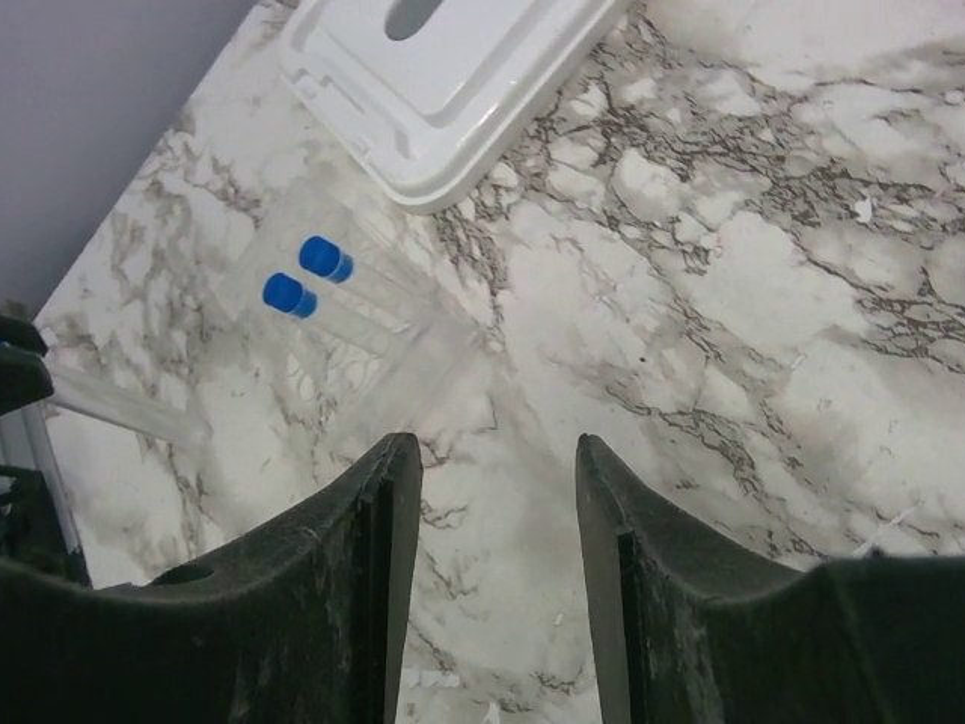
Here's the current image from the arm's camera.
Gripper needs to go left or right to reach the white lid at (x=424, y=98)? Left, I think.
Depth to the white lid at (x=424, y=98), please. Close to 33.2 centimetres.
